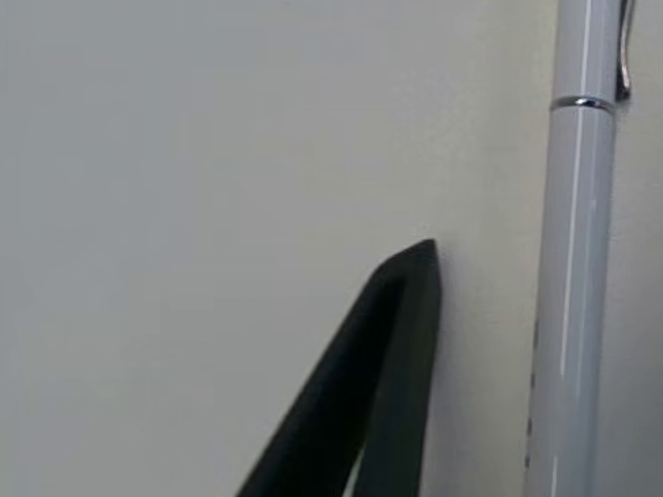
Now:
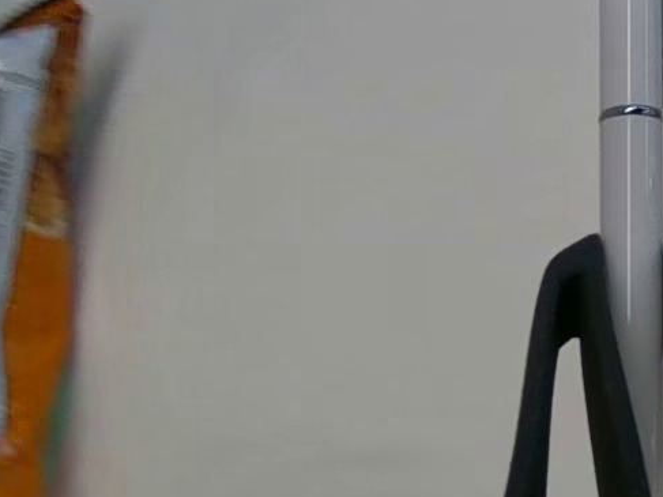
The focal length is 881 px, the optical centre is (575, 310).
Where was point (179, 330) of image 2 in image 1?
out of view
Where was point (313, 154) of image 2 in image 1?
out of view
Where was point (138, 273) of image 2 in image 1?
out of view
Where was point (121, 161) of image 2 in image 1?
out of view
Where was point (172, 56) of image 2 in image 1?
out of view
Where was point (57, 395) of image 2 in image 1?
out of view
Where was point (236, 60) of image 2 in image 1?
out of view
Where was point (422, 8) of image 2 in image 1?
out of view
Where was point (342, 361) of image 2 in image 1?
out of view
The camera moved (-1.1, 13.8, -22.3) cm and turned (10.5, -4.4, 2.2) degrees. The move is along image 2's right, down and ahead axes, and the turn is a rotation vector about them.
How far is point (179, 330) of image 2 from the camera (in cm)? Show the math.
In image 1: out of view, so can't triangulate
Depth ≈ 31.2 cm
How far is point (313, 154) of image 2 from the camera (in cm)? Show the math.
In image 1: out of view, so can't triangulate
Depth ≈ 32.4 cm
